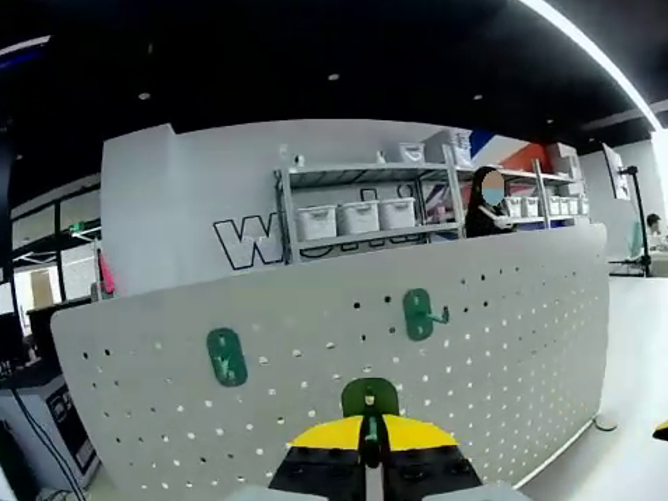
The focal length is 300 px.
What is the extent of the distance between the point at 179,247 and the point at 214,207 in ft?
1.551

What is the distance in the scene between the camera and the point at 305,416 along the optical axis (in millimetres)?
206

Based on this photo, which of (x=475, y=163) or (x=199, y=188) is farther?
(x=475, y=163)

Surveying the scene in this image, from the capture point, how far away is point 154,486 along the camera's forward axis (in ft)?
0.545

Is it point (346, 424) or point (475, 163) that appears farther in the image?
point (475, 163)

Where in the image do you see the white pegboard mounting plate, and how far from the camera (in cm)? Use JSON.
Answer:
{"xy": [506, 350], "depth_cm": 25.8}

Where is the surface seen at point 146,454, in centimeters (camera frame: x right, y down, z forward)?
(-16.8, 16.5, 17.0)

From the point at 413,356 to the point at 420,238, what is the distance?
2969 millimetres

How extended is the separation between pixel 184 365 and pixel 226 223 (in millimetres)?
2566

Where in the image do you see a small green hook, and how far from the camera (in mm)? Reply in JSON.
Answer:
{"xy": [369, 396], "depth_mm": 116}

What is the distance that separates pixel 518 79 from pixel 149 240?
401.3 centimetres

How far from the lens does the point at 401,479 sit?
5.6cm

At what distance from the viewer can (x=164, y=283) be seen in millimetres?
2319

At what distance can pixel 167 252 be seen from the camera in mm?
2353

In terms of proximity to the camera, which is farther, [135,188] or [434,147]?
[434,147]

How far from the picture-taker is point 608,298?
0.331 m

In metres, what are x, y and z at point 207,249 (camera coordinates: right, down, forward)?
(-1.135, -0.024, 2.502)

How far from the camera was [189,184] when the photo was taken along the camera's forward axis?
8.127 ft

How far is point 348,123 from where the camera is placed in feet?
9.760
